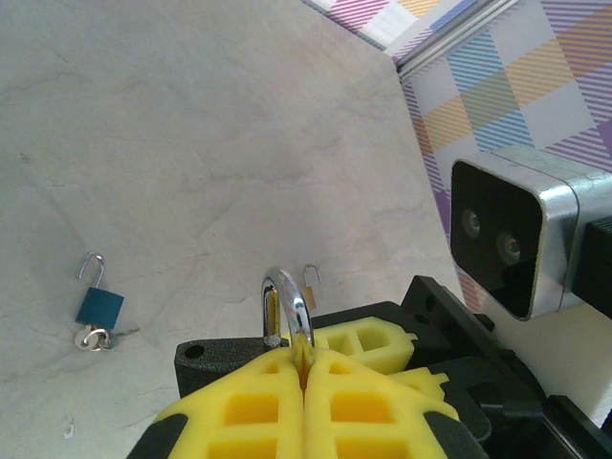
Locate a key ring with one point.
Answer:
(94, 338)

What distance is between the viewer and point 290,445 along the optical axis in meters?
0.06

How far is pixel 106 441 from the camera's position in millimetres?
245

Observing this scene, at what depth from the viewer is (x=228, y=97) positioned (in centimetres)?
42.2

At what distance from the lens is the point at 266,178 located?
0.42 metres

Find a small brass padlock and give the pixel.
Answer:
(307, 288)

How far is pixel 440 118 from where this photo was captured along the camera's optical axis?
2.587 ft

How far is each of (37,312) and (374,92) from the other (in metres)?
0.60

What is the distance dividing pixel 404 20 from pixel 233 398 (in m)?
0.81

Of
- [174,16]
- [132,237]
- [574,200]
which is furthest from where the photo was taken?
[174,16]

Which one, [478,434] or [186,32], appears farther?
[186,32]

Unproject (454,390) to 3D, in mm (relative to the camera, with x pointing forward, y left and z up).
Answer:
(108, -45, -46)

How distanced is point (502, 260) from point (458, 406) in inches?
1.73

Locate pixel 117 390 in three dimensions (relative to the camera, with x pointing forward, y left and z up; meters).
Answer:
(0.258, 0.127, -0.111)

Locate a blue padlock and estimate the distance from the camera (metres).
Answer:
(99, 306), 0.259 metres

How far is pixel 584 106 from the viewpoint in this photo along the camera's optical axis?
1.989ft

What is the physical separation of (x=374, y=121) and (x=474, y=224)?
0.55 m

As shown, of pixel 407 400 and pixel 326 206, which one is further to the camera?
pixel 326 206

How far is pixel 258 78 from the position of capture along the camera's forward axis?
18.38 inches

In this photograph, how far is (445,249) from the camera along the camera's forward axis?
65.3cm
